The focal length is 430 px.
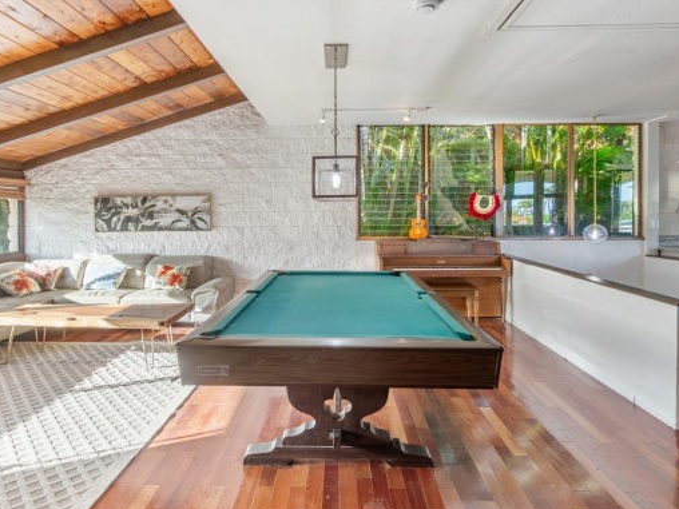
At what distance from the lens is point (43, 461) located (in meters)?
2.59

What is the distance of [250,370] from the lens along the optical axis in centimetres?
198

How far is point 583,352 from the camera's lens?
3.96 m

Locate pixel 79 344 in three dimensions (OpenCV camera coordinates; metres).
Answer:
(-2.92, 0.98, 4.84)

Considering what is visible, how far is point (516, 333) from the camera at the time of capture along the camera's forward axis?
5.07 meters

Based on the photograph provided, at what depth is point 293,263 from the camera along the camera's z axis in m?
5.97

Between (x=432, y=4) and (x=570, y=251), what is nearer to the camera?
(x=432, y=4)

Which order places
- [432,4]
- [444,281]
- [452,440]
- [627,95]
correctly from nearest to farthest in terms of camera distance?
[432,4] → [452,440] → [627,95] → [444,281]

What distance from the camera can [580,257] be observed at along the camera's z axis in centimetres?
592

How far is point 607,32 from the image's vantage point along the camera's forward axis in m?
2.70

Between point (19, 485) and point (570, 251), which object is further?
point (570, 251)

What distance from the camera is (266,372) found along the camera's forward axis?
1.98 meters

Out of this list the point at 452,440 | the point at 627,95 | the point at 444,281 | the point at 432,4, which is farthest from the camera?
the point at 444,281

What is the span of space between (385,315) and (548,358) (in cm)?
247

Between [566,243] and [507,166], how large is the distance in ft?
4.28

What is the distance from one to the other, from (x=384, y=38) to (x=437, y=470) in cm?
265

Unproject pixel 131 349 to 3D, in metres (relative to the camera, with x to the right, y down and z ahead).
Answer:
(-2.24, 0.99, 4.67)

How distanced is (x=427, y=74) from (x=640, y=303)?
2380 millimetres

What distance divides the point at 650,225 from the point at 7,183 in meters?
8.54

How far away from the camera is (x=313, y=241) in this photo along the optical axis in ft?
19.5

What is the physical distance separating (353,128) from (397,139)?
0.64m

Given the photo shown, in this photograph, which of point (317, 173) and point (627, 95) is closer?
point (627, 95)

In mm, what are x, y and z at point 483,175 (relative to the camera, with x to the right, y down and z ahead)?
(1988, -1125, 5900)
